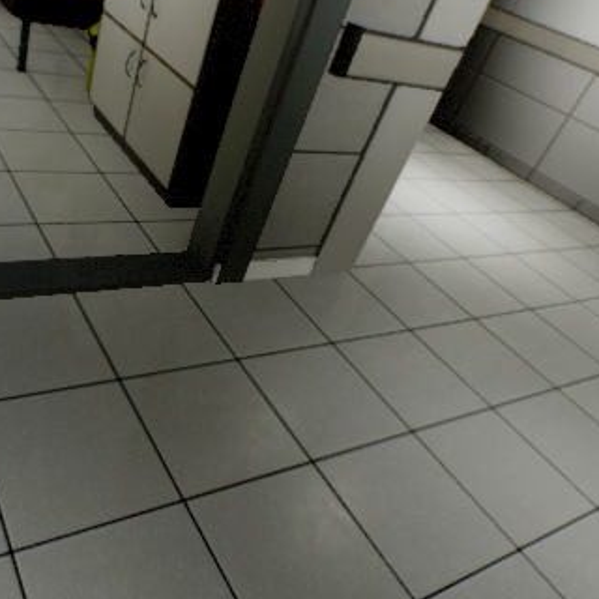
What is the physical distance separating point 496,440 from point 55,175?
2.39m

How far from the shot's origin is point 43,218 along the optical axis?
8.52 feet

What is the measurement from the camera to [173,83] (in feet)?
9.40

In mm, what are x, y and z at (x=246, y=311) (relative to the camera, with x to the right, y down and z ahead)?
(-248, 53, 2604)

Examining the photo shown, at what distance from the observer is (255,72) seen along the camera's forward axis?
2.27 meters

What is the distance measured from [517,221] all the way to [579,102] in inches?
55.2

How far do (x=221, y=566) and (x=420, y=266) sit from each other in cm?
236

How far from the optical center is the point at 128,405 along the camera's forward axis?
1.92 meters

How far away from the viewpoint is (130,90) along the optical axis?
321 centimetres

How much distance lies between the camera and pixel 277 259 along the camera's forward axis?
287cm

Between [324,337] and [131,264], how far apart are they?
90cm

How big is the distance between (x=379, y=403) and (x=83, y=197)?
5.63 ft

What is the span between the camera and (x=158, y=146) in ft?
9.94

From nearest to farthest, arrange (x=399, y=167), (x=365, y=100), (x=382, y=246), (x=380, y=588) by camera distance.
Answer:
1. (x=380, y=588)
2. (x=365, y=100)
3. (x=399, y=167)
4. (x=382, y=246)

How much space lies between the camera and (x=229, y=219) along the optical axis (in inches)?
99.1

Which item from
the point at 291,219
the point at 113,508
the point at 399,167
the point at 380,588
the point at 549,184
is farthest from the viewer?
the point at 549,184

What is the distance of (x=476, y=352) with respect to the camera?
9.97 feet

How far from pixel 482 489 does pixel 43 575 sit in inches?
60.3

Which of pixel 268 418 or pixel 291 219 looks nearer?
pixel 268 418

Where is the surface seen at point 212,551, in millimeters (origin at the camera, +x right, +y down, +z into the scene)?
(-248, 691, 1627)

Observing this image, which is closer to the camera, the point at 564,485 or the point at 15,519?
the point at 15,519

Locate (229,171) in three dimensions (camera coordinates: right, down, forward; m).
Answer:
(-0.30, -0.53, 2.45)
